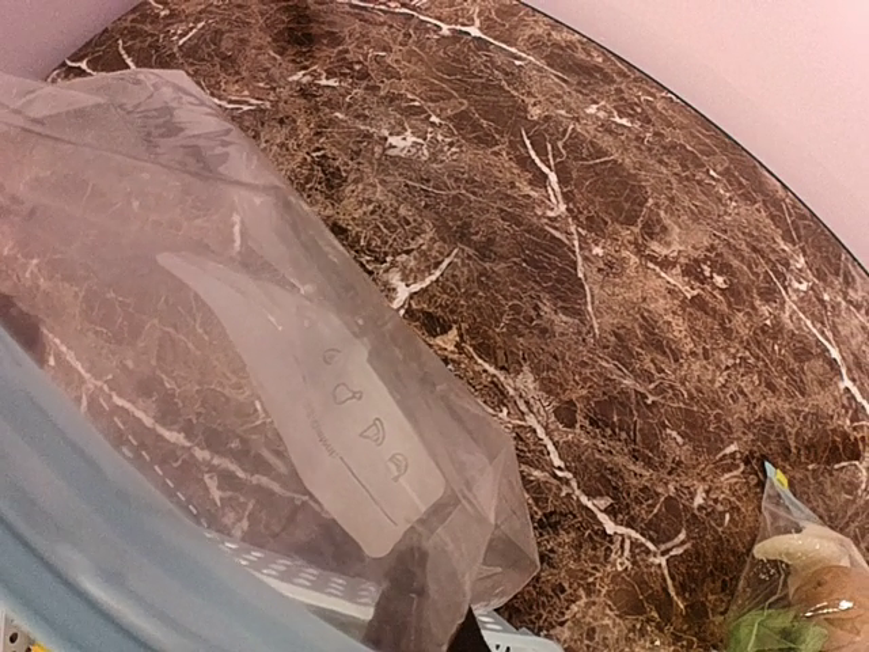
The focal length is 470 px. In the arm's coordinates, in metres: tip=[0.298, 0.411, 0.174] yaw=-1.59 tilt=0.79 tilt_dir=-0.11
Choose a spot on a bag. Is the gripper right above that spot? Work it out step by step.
Bag: at (785, 596)
Going straight down, the gripper lands at: (398, 516)
Offset right in the image ≈ 0.227 m
Offset up in the image ≈ -0.073 m
Image right, in the arm's axes = (cos(yaw), sin(yaw)) = (cos(-1.59), sin(-1.59)) = (-0.019, -1.000)
Image up, in the arm's axes = (-sin(yaw), cos(yaw)) = (1.000, -0.019)
Move = offset right · image right + offset up · image up = 0.227 · (-0.019, -1.000) + (-0.073) · (1.000, -0.019) = (-0.077, -0.226) m
Target = tip + move = (0.298, 0.411) + (-0.077, -0.226) = (0.221, 0.185) m
Distance to move = √((-0.077)² + (-0.226)²) = 0.239 m
Lined up (within 0.02 m)? 0.239 ≥ 0.02, so no
